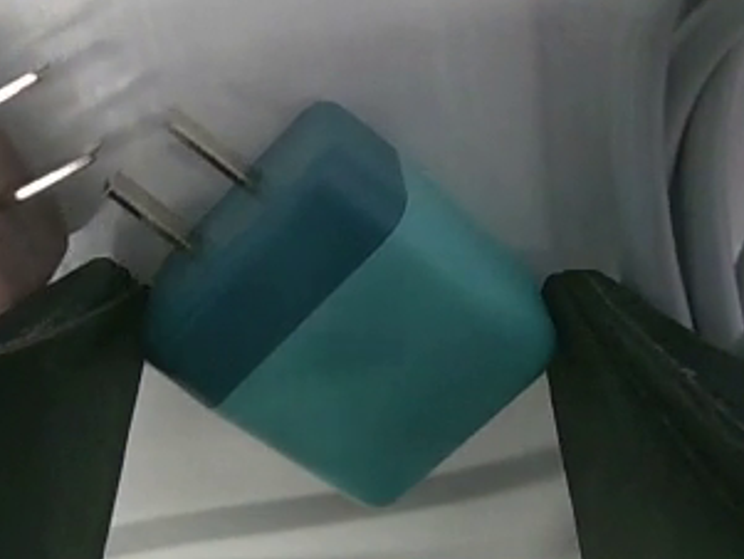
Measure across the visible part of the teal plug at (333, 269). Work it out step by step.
Actual span ≈ 4.3 cm
Edges: (210, 405), (421, 173)
Apparent span = √((421 − 210)² + (405 − 173)²) = 314 px
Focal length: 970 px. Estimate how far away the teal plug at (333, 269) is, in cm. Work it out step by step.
Distance = focal length × actual span ÷ apparent span = 970 × 4.3 ÷ 314 = 13.3 cm
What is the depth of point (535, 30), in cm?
14.4
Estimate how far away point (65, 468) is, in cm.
11.1
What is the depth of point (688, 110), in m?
0.132
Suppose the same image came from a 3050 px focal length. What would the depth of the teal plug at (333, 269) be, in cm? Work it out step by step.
Distance = focal length × actual span ÷ apparent span = 3050 × 4.3 ÷ 314 = 41.8 cm
